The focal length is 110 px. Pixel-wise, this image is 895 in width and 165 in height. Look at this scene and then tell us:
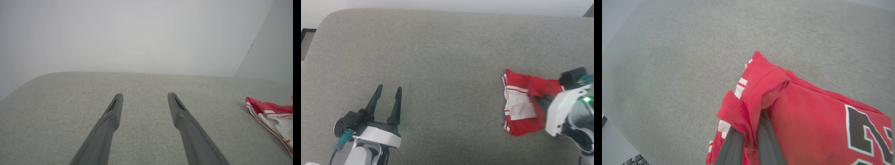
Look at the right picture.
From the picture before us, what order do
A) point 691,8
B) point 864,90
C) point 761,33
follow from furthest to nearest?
point 691,8 → point 761,33 → point 864,90

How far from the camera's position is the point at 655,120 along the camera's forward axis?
231 mm

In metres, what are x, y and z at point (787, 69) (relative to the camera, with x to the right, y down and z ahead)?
(0.066, -0.021, 0.192)

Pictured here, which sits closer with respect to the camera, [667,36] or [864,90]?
[864,90]

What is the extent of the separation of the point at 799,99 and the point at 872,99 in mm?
114

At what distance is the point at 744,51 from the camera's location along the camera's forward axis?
0.724ft

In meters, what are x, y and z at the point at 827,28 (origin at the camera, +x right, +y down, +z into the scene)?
(0.148, -0.100, 0.208)

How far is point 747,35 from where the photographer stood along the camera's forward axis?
0.23 m

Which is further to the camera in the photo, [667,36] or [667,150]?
[667,36]

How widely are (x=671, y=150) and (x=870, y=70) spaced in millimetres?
370

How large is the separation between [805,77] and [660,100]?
0.951 feet

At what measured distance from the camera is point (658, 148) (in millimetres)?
218

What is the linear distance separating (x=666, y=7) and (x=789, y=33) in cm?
40.5

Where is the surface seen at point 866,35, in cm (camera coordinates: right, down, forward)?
(21.0, -8.2, 19.0)

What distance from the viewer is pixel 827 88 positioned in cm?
17.0

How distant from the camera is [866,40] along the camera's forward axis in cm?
18.7

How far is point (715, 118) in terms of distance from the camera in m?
0.19

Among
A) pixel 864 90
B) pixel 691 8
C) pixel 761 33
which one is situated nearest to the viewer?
pixel 864 90

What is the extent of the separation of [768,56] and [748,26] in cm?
8.6

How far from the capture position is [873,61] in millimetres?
172

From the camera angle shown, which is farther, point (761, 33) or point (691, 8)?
point (691, 8)

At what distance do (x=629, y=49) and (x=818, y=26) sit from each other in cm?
50.8

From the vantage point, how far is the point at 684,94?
0.22 m
